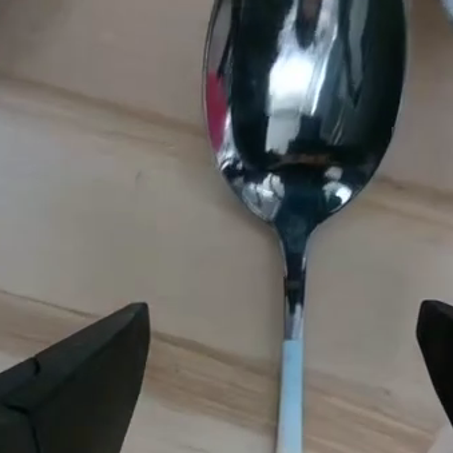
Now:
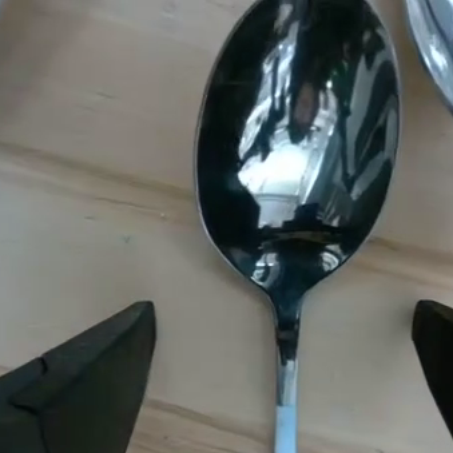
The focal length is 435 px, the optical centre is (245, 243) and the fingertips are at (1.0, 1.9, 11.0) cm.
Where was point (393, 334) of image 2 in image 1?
[400, 276]
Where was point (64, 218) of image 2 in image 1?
[79, 152]
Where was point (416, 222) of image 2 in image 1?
[426, 161]
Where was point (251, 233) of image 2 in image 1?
[257, 158]
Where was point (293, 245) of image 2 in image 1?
[298, 169]
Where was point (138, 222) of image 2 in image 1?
[149, 157]
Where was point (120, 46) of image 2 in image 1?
out of view
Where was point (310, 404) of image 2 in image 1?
[317, 343]
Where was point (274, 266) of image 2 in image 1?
[280, 195]
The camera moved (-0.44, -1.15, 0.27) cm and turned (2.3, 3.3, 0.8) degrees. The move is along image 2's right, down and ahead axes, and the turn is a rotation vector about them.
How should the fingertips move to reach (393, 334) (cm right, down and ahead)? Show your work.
Same point in image 1: (400, 276)
Lens distortion: small
Corrected for the turn = (400, 276) rotated by (-2.3, -3.3, -0.8) degrees = (373, 291)
Parallax in y = 291 - 334 = -43 px
Pixels from centre = 291 - 243 = 48 px
Depth = (focal length * move down - pixels from centre * move ahead) / parallax = (435 * (-1.15) - 48 * 0.27) / (-43) = (-500.25 - 12.96) / (-43) = -513.21 / (-43) = 11.9 cm
Right of the camera = (x - centre x) * depth / focal length = (393 - 245) * 11.9 / 435 = 4.0 cm
Down from the camera = (y - centre y) * depth / focal length = (334 - 243) * 11.9 / 435 = 2.5 cm
Offset = (right, down, depth) - fingertips = (4.0, 2.5, 11.9) - (1.0, 1.9, 11.0) = (3.0, 0.6, 0.9) cm
If I closed now, would that point be between the fingertips? maybe
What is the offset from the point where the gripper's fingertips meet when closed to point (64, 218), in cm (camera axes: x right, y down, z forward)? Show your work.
Same point in image 1: (79, 152)
Lens distortion: small
Corrected for the turn = (79, 152) rotated by (-2.3, -3.3, -0.8) degrees = (50, 171)
Parallax in y = 171 - 218 = -47 px
Pixels from centre = 171 - 243 = -72 px
Depth = (focal length * move down - pixels from centre * move ahead) / parallax = (435 * (-1.15) - (-72) * 0.27) / (-47) = (-500.25 - (-19.44)) / (-47) = -480.81 / (-47) = 10.2 cm
Right of the camera = (x - centre x) * depth / focal length = (64 - 245) * 10.2 / 435 = -4.2 cm
Down from the camera = (y - centre y) * depth / focal length = (218 - 243) * 10.2 / 435 = -0.6 cm
Offset = (right, down, depth) - fingertips = (-4.2, -0.6, 10.2) - (1.0, 1.9, 11.0) = (-5.2, -2.5, -0.8) cm
If I closed now, would that point be between the fingertips? no
